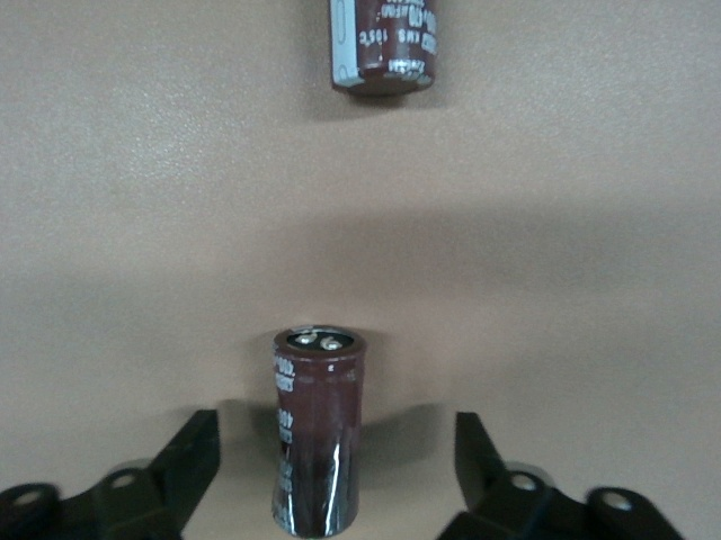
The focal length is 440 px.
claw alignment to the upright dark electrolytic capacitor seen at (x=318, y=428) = 0.3 centimetres to the left, 1.9 centimetres up
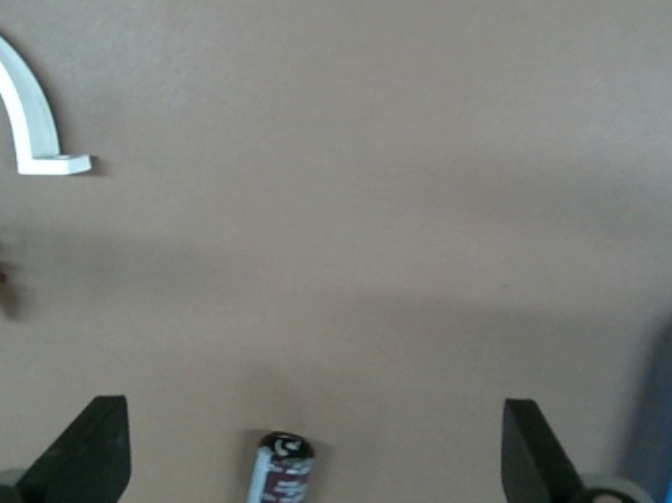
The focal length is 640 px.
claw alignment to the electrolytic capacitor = 2.8 centimetres to the left, 10.1 centimetres down
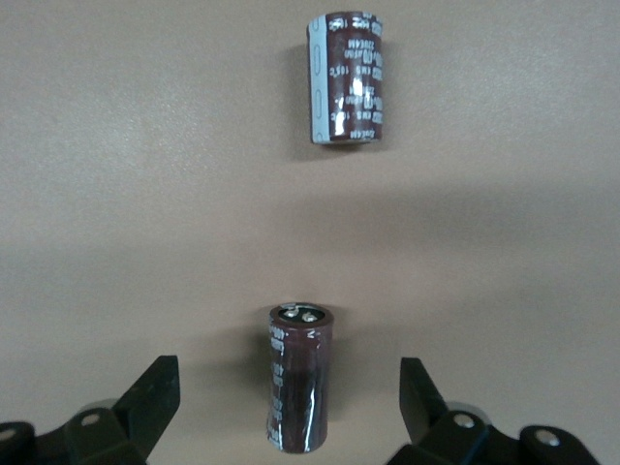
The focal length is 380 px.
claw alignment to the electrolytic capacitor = 0.4 centimetres to the right, 0.1 centimetres up
